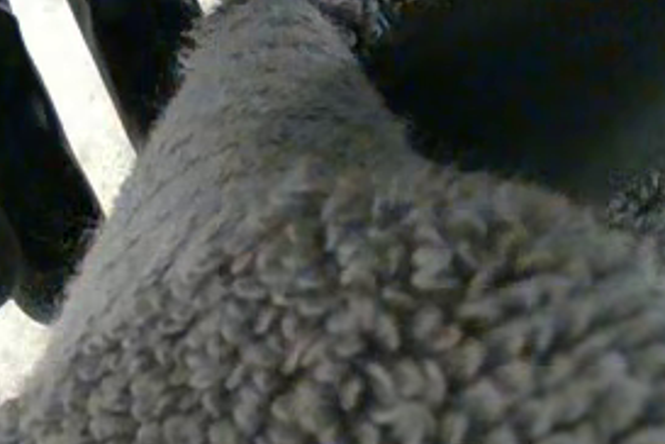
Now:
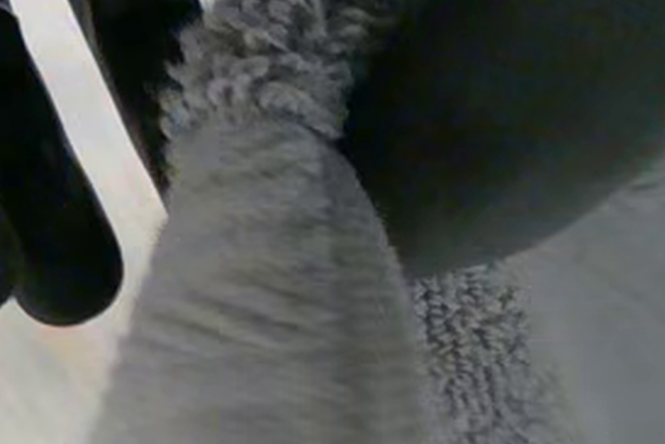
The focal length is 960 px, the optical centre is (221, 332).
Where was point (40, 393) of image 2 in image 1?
out of view
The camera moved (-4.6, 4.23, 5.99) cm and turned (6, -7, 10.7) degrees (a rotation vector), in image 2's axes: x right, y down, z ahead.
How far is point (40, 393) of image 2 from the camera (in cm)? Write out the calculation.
Same point in image 1: out of view, so can't triangulate
Estimated depth ≈ 56.1 cm
